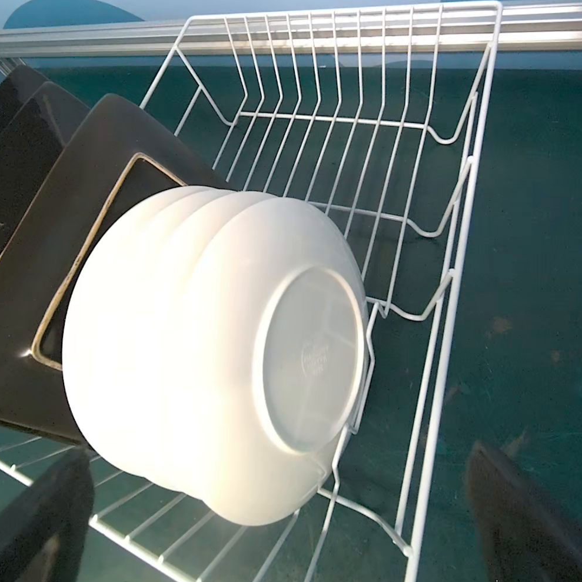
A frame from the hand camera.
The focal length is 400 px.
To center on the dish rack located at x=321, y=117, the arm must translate right.
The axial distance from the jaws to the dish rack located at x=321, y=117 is 16.9 in.
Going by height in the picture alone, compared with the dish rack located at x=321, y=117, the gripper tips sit lower.
